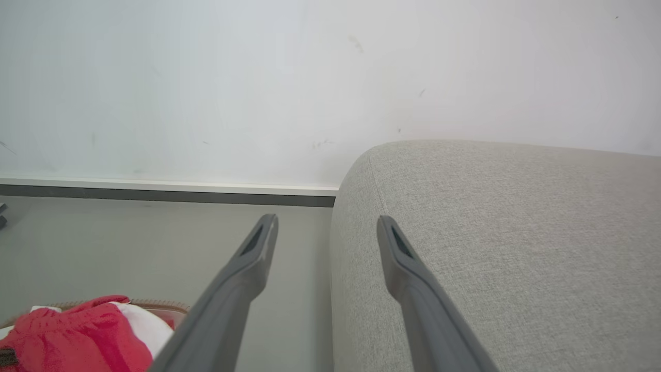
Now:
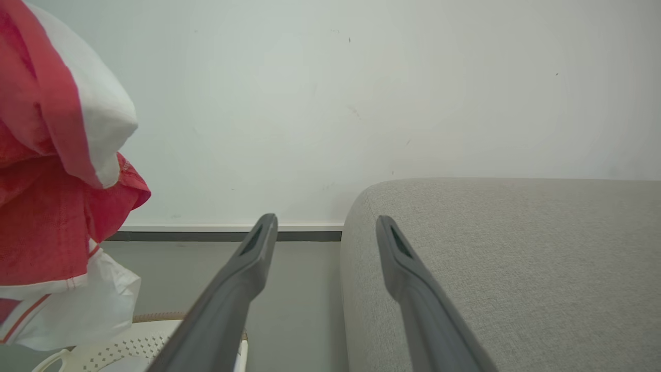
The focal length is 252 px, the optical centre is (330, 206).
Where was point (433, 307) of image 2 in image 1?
on the gripper
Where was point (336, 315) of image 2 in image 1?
[322, 296]
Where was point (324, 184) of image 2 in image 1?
[315, 140]
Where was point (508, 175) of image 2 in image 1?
[533, 143]
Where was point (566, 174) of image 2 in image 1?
[597, 147]
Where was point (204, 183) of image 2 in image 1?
[167, 132]
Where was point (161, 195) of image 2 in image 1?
[118, 148]
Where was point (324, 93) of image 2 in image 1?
[319, 16]
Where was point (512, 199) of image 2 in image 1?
[570, 180]
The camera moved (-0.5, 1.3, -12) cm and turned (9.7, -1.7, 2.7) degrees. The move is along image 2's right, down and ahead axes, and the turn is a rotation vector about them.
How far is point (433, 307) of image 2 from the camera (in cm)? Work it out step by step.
Match in image 1: it moves with the camera, so can't triangulate
Depth by eye ≈ 6.7 cm
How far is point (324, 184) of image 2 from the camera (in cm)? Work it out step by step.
Match in image 1: (315, 140)
Lens distortion: small
With the camera's turn undone = (315, 140) rotated by (-9.7, 1.7, -2.7) degrees = (321, 185)
Disparity in x = 321 - 324 = -3 px, too small to triangulate
Depth by eye ≈ 77.4 cm
